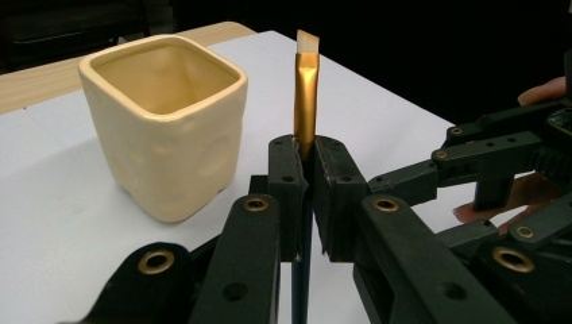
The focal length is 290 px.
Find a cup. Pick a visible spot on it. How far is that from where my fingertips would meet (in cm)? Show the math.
Where the fingertips would meet: at (310, 181), depth ≈ 11.4 cm
Cup: at (165, 89), depth ≈ 23.8 cm
Forward = object depth − fingertip depth = 23.8 − 11.4 = 12.4 cm
Right of the fingertips ≈ -10.8 cm
Down from the fingertips ≈ -6.6 cm
Straight-line distance = √(forward² + right² + down²) = √(12.4² + (-10.8)² + (-6.6)²) = 17.7 cm
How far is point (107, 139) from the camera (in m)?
0.195
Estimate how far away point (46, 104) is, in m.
0.292
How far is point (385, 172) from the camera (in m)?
0.328
